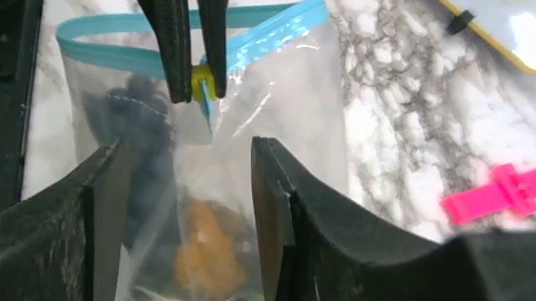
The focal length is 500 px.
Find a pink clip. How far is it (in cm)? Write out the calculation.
Location: (512, 192)
Opposite edges: (505, 164), (510, 209)
Size in the image = √((510 - 505)² + (209 - 164)²) = 45 px
Real size ≈ 4.2 cm
Depth = focal length × real size / size in the image = 500 × 4.2 / 45 = 46.7 cm
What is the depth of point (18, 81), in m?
0.432
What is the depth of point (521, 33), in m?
0.538
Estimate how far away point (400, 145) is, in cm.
48.2
